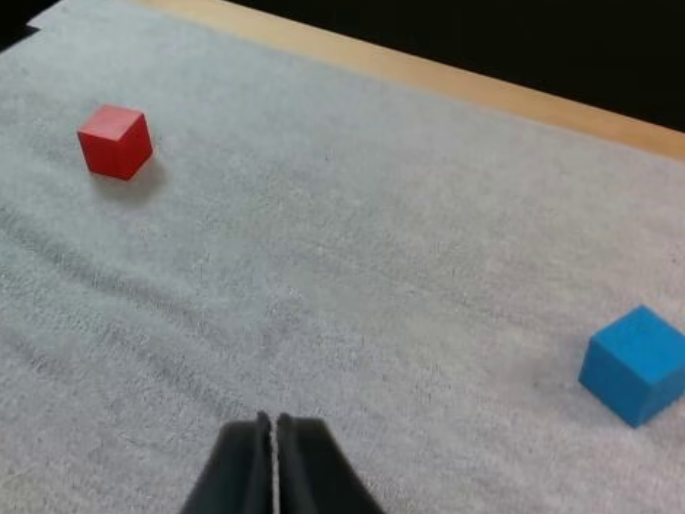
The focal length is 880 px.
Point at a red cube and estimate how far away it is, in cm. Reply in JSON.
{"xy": [117, 141], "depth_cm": 65.8}
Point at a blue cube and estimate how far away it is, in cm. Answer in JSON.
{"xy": [636, 366], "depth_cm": 45.8}
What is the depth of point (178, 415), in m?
0.516
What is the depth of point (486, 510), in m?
0.452
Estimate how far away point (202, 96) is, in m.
0.754
